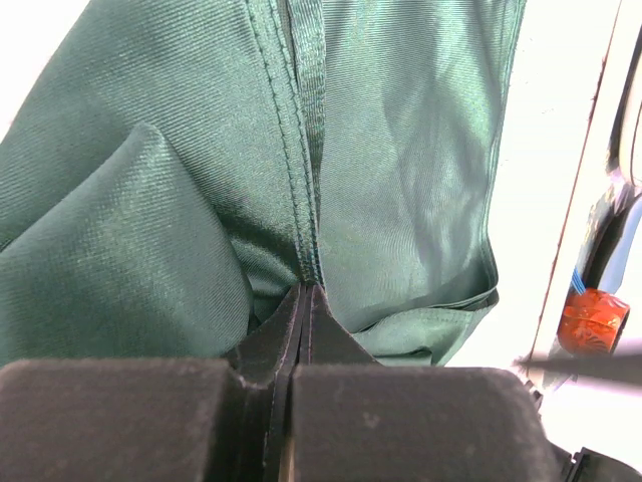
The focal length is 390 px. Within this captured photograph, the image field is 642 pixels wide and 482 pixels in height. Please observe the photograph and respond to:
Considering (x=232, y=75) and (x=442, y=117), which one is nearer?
(x=232, y=75)

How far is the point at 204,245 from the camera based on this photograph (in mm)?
112

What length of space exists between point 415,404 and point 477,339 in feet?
1.018

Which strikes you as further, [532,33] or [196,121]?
[532,33]

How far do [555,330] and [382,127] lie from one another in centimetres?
37.5

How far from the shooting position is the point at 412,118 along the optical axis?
0.589 ft

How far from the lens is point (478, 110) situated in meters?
0.212

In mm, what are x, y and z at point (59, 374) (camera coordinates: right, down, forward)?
(-23, 11, 34)

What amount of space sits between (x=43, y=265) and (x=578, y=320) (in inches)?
19.62

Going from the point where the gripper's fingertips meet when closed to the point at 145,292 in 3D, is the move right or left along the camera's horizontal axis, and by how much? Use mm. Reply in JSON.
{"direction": "left", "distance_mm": 39}

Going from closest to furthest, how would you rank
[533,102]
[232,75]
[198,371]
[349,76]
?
[198,371] → [232,75] → [349,76] → [533,102]

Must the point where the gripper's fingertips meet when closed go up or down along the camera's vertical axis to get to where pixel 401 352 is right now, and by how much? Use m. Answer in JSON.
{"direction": "down", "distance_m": 0.044}

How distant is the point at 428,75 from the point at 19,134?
6.20 inches

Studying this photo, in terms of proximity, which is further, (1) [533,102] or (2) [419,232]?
(1) [533,102]

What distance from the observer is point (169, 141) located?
0.334 feet

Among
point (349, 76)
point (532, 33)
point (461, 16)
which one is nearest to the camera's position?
point (349, 76)

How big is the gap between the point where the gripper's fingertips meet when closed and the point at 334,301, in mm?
29

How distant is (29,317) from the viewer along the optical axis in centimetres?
8.7

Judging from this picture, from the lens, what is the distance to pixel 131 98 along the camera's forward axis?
0.097 metres

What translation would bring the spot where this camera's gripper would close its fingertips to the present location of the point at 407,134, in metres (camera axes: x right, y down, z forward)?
(0.045, -0.070, 0.031)

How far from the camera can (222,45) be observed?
104mm

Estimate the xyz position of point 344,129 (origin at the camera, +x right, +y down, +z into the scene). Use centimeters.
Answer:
(0.8, -4.5, 15.3)

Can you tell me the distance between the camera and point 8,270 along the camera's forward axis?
0.269ft

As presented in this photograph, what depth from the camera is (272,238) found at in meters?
0.130

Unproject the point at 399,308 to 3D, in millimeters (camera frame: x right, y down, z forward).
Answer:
(42, 35, 216)

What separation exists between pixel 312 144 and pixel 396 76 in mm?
59

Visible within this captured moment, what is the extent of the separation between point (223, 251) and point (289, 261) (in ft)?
0.085
